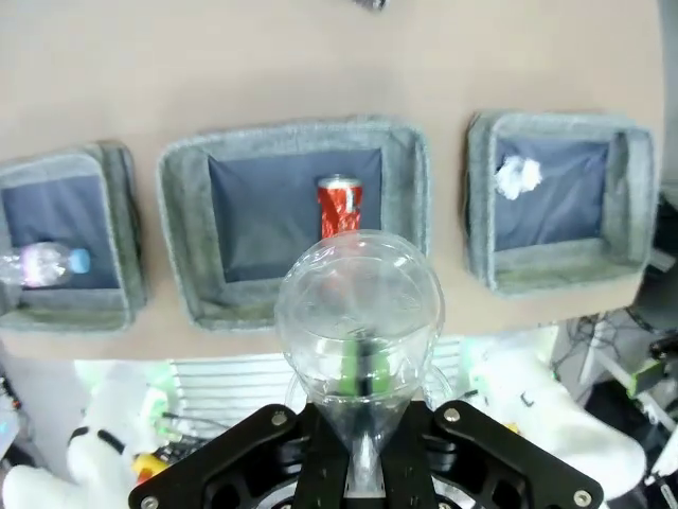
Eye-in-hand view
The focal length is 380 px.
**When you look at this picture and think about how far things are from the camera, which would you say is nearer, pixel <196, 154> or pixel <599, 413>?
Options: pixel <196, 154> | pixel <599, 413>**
pixel <196, 154>

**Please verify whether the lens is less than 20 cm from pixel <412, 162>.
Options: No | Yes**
No

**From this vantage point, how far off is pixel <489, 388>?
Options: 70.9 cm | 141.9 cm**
70.9 cm

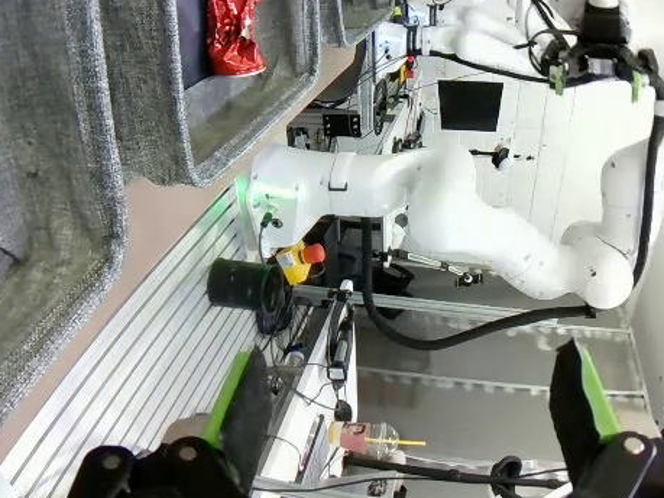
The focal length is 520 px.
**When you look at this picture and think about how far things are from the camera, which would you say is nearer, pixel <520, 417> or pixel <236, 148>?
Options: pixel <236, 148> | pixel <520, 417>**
pixel <236, 148>

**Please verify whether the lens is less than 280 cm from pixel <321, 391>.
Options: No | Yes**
Yes

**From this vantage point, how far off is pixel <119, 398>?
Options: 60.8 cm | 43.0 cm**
60.8 cm

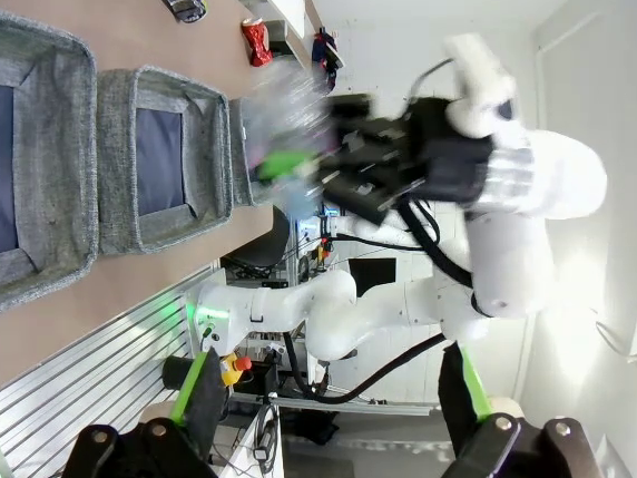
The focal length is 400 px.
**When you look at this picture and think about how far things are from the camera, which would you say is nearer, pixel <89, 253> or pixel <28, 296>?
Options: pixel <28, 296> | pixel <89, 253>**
pixel <28, 296>

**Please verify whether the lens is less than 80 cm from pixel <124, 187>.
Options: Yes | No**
Yes

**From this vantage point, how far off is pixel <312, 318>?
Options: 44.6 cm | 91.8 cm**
91.8 cm

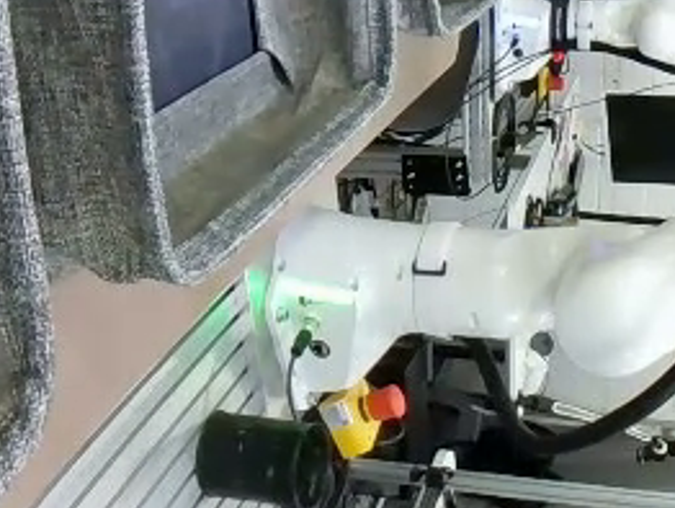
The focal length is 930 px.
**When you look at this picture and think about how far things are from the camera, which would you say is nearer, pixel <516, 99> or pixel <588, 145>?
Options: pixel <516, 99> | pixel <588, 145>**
pixel <516, 99>

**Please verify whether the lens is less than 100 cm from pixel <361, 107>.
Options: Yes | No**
Yes

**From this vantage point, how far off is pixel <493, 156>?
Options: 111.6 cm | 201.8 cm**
201.8 cm

